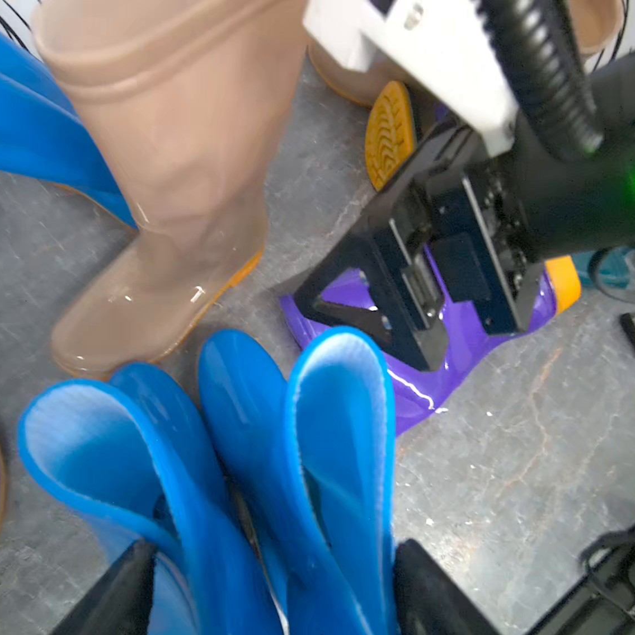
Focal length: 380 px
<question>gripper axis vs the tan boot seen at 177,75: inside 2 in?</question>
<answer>No.</answer>
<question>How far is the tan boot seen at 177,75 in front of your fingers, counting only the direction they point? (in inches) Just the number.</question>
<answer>5.5</answer>
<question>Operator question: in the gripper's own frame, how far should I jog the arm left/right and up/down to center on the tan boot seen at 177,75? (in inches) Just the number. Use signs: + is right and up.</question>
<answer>-1.8, 4.4</answer>
